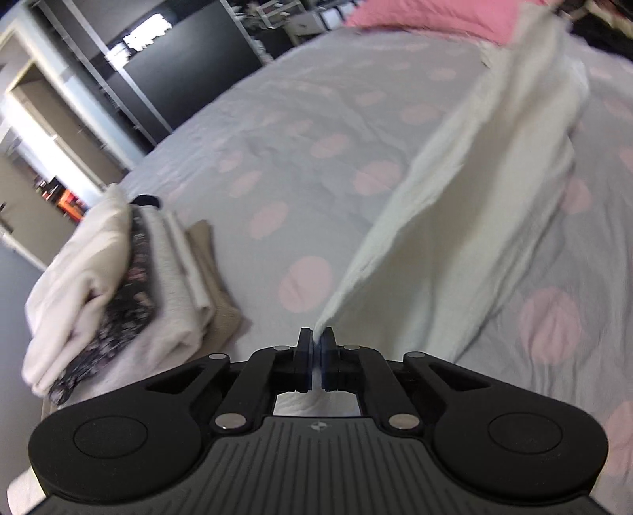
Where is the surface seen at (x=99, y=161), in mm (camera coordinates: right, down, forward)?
(-2843, -1311, 2887)

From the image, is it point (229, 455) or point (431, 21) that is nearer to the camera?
point (229, 455)

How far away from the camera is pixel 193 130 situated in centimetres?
99.7

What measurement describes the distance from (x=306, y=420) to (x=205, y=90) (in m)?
2.419

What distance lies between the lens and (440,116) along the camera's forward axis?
435 mm

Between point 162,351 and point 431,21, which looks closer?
point 162,351

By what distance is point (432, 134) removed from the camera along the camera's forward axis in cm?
41.3

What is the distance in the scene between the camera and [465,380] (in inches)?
2.96

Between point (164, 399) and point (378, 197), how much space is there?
0.363 meters

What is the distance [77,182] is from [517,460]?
12.871ft

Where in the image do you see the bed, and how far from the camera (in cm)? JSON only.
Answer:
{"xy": [316, 99], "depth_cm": 66.6}

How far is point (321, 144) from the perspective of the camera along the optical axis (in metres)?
0.522

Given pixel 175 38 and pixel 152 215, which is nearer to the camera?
pixel 152 215

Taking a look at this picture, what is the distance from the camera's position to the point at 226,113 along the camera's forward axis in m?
0.944

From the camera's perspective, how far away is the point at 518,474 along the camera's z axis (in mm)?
35

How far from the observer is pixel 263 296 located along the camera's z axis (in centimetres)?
36.4

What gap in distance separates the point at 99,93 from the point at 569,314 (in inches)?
103.29

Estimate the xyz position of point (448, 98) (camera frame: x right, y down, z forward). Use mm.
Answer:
(246, -312, 458)
